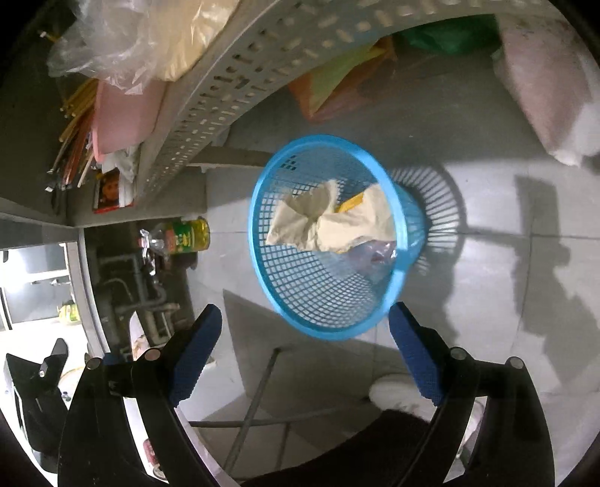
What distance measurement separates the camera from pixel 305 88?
35.2cm

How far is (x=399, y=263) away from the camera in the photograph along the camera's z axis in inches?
7.90

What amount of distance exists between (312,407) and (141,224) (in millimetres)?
1418

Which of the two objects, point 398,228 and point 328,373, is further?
point 328,373

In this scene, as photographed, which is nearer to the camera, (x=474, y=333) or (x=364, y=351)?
(x=474, y=333)

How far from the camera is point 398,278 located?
0.673ft

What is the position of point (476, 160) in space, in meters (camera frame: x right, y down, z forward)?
(0.275, -0.139, 0.278)

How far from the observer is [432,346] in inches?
2.88

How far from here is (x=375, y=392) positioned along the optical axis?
407 mm

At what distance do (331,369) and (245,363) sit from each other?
0.559 meters

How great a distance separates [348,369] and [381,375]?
10.0 centimetres

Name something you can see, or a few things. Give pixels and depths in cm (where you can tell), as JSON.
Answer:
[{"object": "white shoe", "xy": [398, 393], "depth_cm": 36.0}, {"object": "floor tiles", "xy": [506, 270]}]

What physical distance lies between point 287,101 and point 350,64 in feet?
1.002

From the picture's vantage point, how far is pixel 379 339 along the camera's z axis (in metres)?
0.451

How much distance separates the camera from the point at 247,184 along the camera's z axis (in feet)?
2.455

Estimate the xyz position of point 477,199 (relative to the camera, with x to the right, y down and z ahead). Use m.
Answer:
(0.274, -0.075, 0.288)

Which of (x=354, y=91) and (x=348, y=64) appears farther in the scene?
(x=354, y=91)

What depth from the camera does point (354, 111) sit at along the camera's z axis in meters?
0.421
